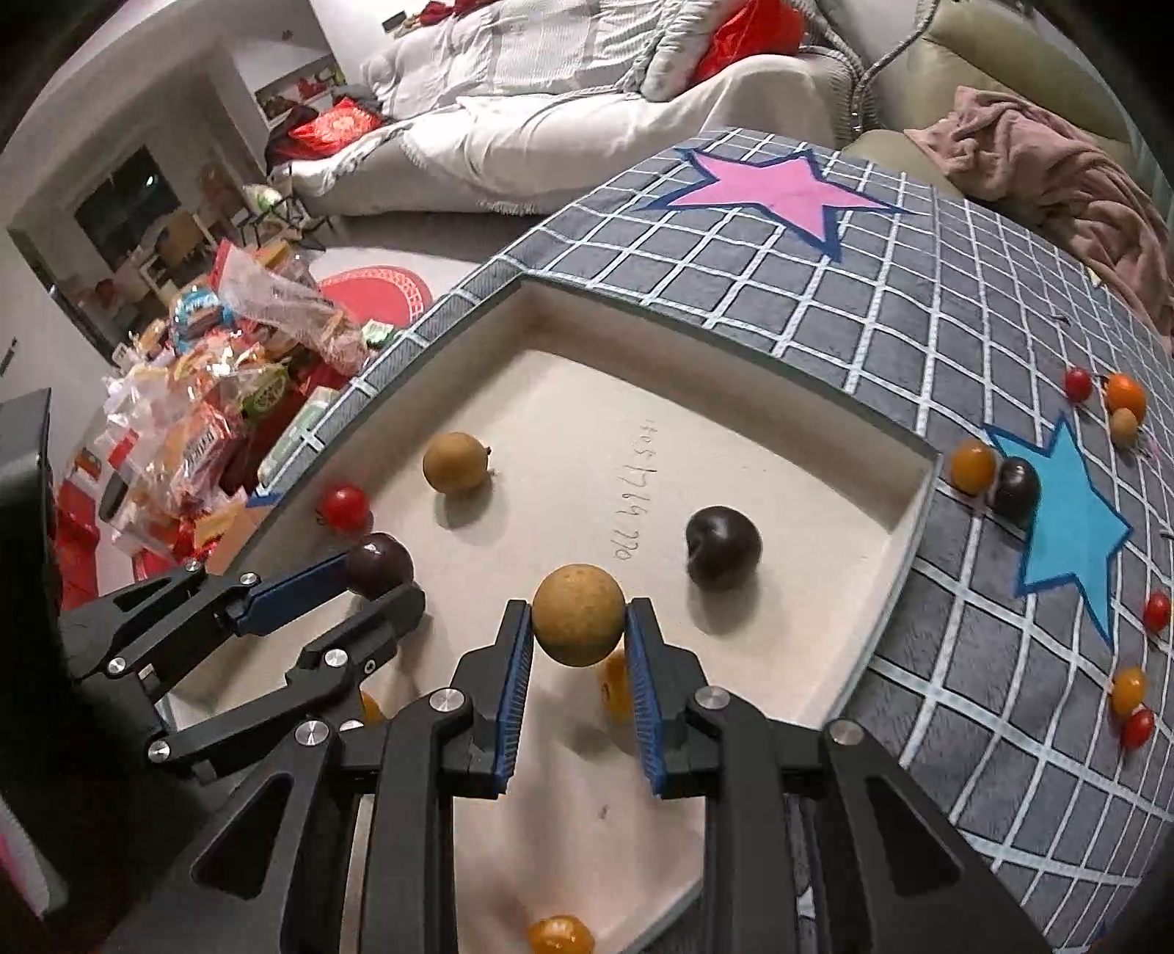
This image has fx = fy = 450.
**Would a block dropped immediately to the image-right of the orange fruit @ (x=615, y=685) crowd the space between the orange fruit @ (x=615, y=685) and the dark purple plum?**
no

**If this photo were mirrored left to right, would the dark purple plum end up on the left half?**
no

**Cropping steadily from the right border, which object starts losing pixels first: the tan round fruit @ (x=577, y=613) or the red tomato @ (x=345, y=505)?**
the tan round fruit

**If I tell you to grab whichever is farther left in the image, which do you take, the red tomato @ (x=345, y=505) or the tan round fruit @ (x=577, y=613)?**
the red tomato

